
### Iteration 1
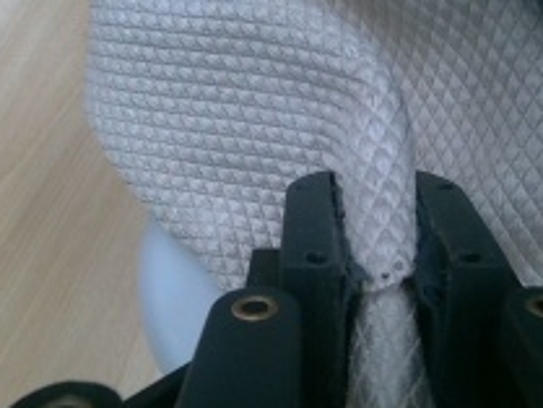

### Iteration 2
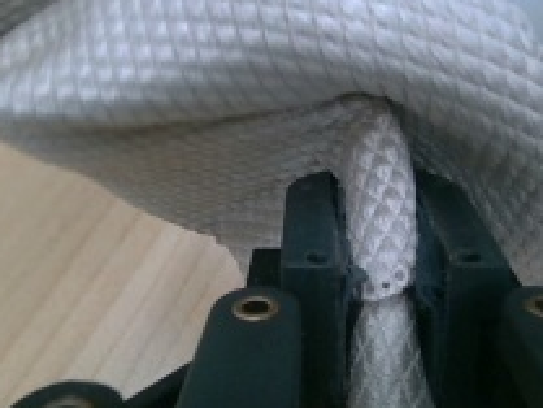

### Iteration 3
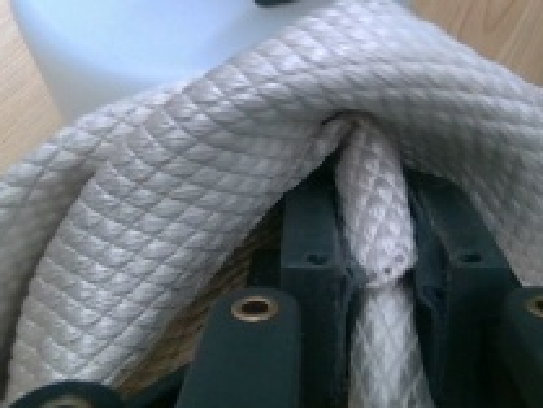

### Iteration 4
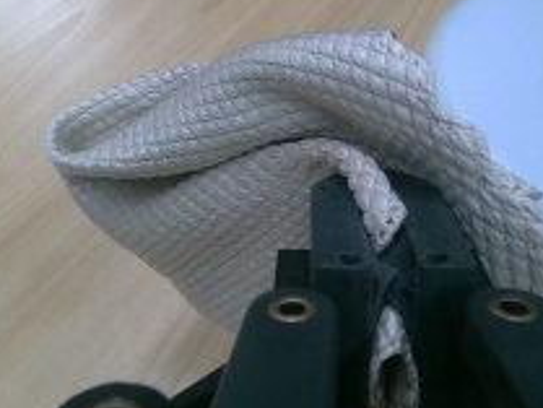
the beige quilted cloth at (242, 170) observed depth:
10.1 centimetres.
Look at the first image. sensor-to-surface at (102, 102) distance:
14.5 centimetres.
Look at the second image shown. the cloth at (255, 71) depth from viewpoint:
9.3 centimetres.
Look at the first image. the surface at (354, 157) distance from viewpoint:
10.0 centimetres.
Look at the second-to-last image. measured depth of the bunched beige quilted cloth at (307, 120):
8.4 centimetres.
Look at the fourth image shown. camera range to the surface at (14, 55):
29.0 centimetres.
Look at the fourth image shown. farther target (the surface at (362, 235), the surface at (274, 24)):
The surface at (274, 24).
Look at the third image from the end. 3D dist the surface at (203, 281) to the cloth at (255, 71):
11.2 centimetres.
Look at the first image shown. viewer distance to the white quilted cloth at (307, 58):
11.3 centimetres.
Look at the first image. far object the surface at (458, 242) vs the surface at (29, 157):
The surface at (29, 157).
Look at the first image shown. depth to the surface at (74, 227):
26.2 centimetres.
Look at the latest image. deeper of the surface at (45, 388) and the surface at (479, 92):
The surface at (45, 388).
